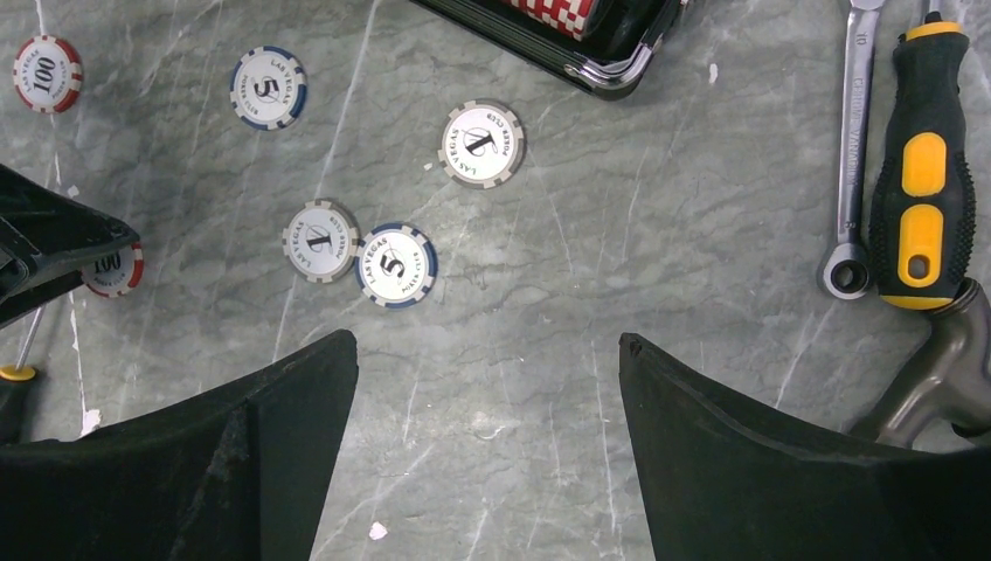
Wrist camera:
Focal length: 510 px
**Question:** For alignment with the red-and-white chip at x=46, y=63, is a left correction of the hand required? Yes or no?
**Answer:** yes

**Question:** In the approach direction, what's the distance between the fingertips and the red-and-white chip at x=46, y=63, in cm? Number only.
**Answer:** 17.7

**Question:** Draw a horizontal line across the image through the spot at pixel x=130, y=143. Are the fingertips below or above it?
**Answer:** below

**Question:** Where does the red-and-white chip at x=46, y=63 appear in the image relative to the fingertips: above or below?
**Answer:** above

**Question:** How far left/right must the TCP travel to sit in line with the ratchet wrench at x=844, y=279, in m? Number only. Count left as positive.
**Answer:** -0.145

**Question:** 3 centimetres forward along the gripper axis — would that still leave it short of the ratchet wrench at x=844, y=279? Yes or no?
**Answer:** yes

